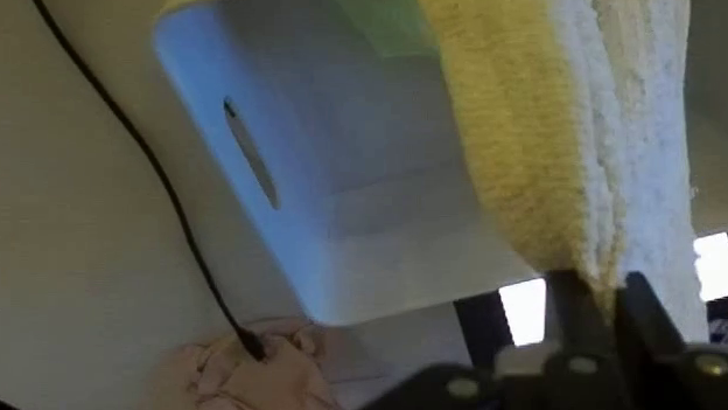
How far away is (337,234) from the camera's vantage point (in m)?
0.72

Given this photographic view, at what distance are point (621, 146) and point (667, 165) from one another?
0.01 meters

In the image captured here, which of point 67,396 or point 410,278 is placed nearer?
point 410,278

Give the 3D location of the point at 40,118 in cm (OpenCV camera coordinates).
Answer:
(-26.6, -7.2, 73.9)

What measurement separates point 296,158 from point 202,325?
0.30 m

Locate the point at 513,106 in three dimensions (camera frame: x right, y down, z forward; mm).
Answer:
(29, -19, 162)

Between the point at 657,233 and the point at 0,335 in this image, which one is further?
the point at 0,335

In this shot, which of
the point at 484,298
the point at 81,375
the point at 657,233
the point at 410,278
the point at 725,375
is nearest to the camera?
the point at 725,375

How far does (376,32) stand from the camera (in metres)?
0.66

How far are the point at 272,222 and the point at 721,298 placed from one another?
411 mm

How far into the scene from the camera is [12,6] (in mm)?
670

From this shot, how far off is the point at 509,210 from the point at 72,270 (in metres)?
0.76

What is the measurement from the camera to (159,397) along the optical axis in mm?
972

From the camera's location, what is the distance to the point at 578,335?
137mm

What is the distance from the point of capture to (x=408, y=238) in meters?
0.70

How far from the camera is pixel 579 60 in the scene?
159 millimetres

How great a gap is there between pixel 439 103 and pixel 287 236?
6.81 inches

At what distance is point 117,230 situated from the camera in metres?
0.82

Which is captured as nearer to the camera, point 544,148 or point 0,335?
point 544,148

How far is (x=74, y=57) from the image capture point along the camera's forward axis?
0.70m

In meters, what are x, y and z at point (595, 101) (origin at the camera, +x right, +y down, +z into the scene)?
(0.045, -0.020, 0.162)

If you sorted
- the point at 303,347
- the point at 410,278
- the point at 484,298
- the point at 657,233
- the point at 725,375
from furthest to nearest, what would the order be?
the point at 303,347, the point at 484,298, the point at 410,278, the point at 657,233, the point at 725,375

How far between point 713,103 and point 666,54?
56.5 centimetres
